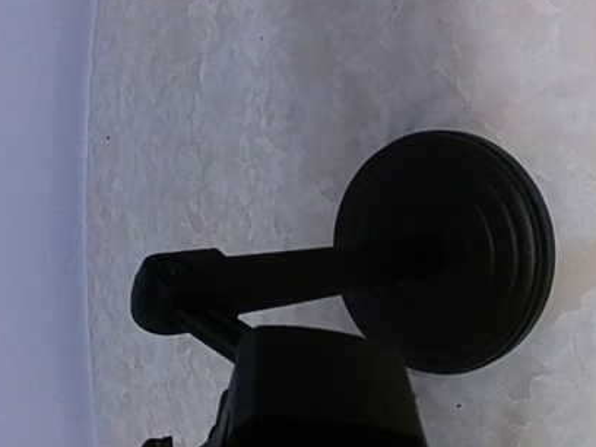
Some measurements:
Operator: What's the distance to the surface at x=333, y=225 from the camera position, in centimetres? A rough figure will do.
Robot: 28
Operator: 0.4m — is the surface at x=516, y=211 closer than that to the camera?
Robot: Yes.
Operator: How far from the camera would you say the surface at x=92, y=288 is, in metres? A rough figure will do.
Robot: 0.53
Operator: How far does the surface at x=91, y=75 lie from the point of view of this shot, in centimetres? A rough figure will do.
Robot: 51
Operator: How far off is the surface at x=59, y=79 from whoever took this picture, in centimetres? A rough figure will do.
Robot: 52
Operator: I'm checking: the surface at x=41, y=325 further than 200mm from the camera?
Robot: Yes.
